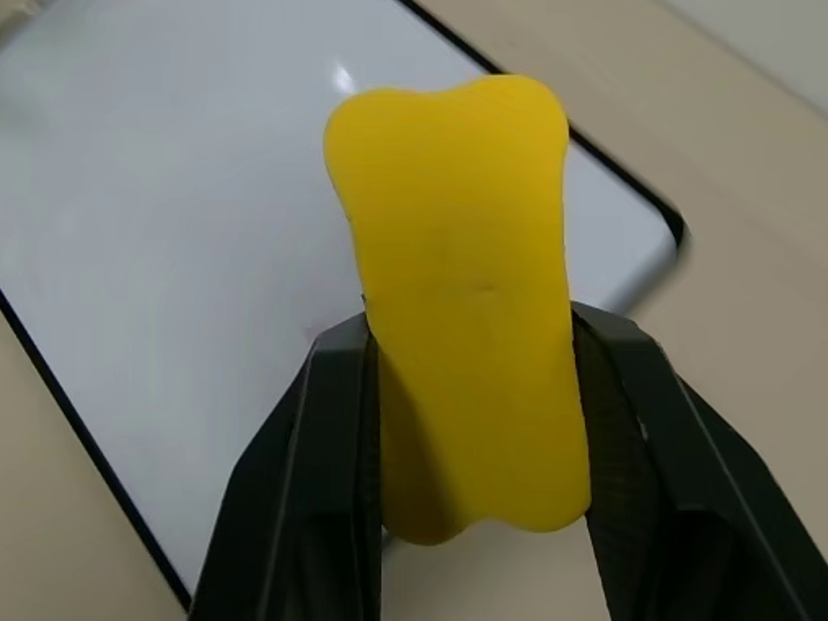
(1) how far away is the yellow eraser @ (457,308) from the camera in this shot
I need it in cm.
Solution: 8.6 cm.
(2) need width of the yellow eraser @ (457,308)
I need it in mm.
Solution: 27 mm.
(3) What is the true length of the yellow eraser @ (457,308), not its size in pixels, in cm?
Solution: 5.9 cm.
